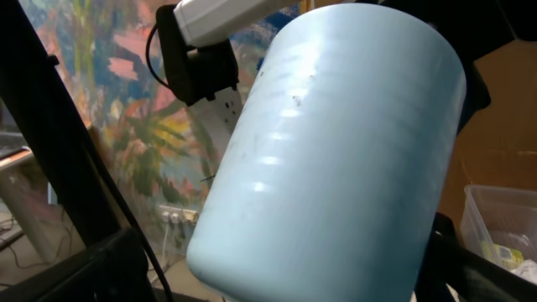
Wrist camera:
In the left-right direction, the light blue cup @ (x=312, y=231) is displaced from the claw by 0.010 meters right.
